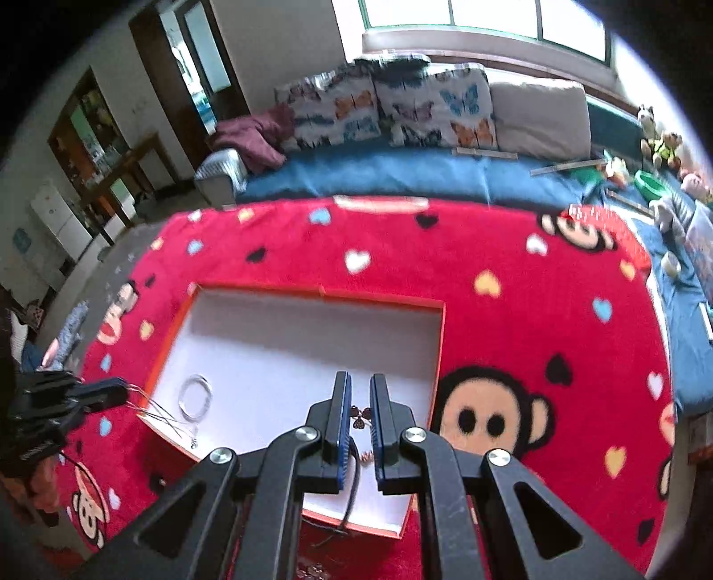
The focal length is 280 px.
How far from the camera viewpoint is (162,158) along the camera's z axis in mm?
1867

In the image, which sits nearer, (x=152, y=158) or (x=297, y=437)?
(x=297, y=437)

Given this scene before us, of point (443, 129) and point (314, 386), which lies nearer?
point (314, 386)

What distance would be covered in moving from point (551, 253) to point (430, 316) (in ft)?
0.64

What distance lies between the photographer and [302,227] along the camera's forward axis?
0.37 m

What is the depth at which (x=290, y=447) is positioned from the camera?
0.07 m

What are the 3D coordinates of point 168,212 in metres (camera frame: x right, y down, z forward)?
(-1.810, -0.918, 2.042)

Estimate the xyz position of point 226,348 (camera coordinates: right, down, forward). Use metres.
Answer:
(-0.146, 0.045, 0.278)

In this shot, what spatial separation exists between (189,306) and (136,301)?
0.19 meters

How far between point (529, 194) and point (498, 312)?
0.88 m

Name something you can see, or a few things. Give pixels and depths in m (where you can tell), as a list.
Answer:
- black band (351, 490)
- fine chain (361, 415)
- orange box (321, 292): 0.262 m
- silver hoop (194, 396)

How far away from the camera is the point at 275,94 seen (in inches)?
48.07

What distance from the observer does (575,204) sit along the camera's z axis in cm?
76.8

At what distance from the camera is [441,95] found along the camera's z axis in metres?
1.00

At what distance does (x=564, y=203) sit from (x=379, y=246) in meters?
0.95

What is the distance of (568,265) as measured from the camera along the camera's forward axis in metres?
0.26

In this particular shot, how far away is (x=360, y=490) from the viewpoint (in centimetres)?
18.1

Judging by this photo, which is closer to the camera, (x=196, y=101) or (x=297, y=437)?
(x=297, y=437)
